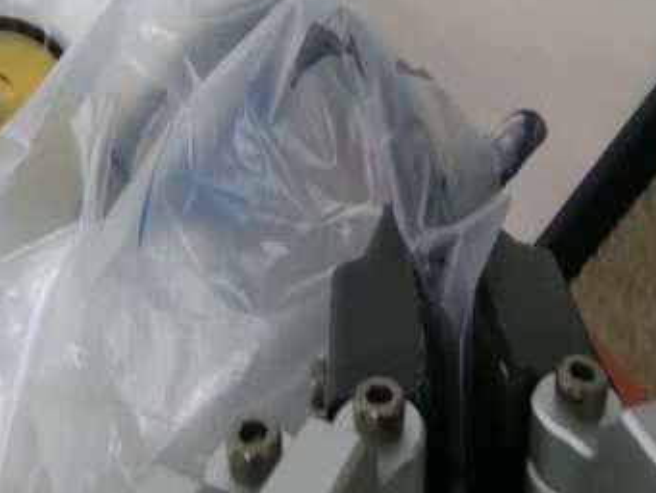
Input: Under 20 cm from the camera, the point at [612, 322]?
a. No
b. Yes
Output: a
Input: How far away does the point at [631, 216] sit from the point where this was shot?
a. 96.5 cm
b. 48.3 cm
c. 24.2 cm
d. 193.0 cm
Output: b
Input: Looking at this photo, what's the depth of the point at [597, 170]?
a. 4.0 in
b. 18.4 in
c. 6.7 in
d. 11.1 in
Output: b
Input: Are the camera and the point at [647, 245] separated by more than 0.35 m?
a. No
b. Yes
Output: b
